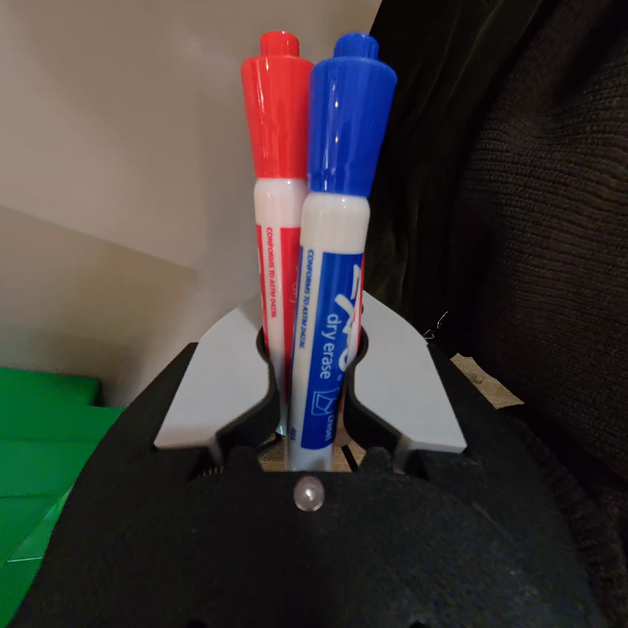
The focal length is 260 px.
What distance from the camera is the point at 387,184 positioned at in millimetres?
236

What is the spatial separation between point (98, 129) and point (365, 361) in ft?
0.49

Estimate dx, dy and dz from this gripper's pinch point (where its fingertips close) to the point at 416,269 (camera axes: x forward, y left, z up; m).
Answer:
(0.110, -0.101, 0.034)

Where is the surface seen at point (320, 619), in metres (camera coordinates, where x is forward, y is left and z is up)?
(0.037, -0.001, -0.043)

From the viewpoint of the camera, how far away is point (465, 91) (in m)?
0.20

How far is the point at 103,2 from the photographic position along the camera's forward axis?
100 millimetres

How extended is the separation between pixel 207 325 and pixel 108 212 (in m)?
0.08

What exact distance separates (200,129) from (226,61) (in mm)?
30

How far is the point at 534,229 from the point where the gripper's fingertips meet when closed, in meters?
0.15

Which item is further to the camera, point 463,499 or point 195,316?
point 195,316

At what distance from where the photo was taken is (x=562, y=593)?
0.136 ft

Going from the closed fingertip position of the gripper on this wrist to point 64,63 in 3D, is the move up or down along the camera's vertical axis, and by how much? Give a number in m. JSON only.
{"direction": "up", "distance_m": 0.090}

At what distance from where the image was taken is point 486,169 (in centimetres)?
18.7

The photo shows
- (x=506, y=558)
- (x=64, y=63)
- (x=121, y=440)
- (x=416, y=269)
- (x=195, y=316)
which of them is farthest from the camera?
(x=416, y=269)

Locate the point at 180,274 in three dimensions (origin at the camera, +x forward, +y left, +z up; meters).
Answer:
(0.152, 0.077, 0.023)

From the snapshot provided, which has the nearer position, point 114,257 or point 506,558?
point 506,558

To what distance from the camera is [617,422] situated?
145mm

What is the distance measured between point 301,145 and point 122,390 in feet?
0.61

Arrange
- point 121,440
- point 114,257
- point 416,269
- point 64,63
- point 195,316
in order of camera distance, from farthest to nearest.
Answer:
point 416,269 → point 195,316 → point 114,257 → point 64,63 → point 121,440

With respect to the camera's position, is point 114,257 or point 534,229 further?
point 534,229

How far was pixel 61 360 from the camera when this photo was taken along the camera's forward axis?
0.503 feet

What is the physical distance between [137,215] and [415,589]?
0.549 feet

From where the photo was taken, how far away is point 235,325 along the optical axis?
10.2 centimetres

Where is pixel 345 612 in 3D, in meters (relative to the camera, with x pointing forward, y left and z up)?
(0.037, -0.005, -0.042)

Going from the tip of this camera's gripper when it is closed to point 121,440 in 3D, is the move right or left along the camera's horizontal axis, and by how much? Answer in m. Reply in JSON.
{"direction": "left", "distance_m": 0.044}

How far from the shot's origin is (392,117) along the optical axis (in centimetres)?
22.5

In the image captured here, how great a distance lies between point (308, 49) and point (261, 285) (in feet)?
0.40
